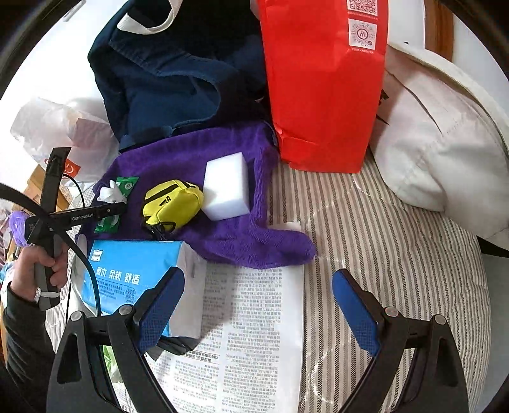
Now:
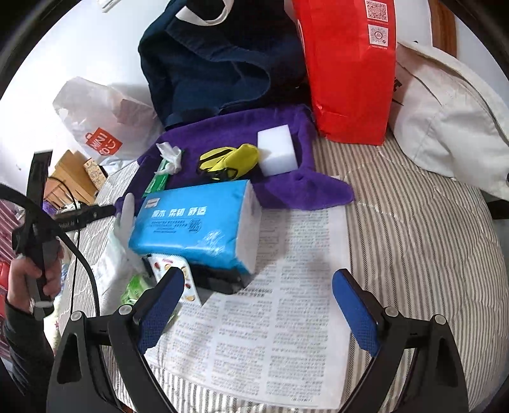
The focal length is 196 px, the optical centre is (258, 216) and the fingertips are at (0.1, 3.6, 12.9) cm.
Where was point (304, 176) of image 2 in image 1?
[252, 233]
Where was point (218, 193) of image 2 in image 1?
[151, 256]
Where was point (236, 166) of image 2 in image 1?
[173, 219]
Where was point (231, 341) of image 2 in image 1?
[184, 397]
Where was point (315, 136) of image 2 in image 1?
[277, 162]
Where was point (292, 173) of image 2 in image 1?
[242, 221]
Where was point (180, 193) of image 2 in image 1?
[120, 249]
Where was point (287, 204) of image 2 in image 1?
[234, 261]
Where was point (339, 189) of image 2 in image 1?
[295, 246]
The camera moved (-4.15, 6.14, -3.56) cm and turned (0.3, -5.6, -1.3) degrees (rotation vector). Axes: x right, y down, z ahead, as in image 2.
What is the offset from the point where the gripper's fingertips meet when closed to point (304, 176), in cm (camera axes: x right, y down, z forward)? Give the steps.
In image 1: (252, 233)
Lens distortion: small
Without the rotation = (252, 233) rotated by (-0.3, 5.6, 1.3) degrees = (271, 234)
Shift in y = 234 - 176 = 58 px
Pixels from centre = 234 - 216 = 18 px
Depth = (focal length * move down - pixels from centre * move ahead) / shift = (196 * 6.14 - 18 * (-3.56)) / 58 = (1203.44 - (-64.08)) / 58 = 1267.52 / 58 = 21.9 cm
Right of the camera ~ 5.3 cm
Down from the camera ~ -4.5 cm
Offset = (right, down, depth) - fingertips = (5.3, -4.5, 21.9) - (0.1, 3.6, 12.9) = (5.2, -8.1, 9.0) cm
Is that point where the fingertips would close? no
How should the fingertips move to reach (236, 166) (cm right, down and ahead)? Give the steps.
In image 1: (173, 219)
Lens distortion: small
Without the rotation = (173, 219) rotated by (-0.3, 5.6, 1.3) degrees = (195, 218)
Shift in y = 218 - 166 = 52 px
Pixels from centre = 218 - 216 = 2 px
Depth = (focal length * move down - pixels from centre * move ahead) / shift = (196 * 6.14 - 2 * (-3.56)) / 52 = (1203.44 - (-7.12)) / 52 = 1210.56 / 52 = 23.3 cm
Right of the camera ~ -2.7 cm
Down from the camera ~ -6.1 cm
Offset = (right, down, depth) - fingertips = (-2.7, -6.1, 23.3) - (0.1, 3.6, 12.9) = (-2.8, -9.7, 10.4) cm
Is that point where the fingertips would close? no
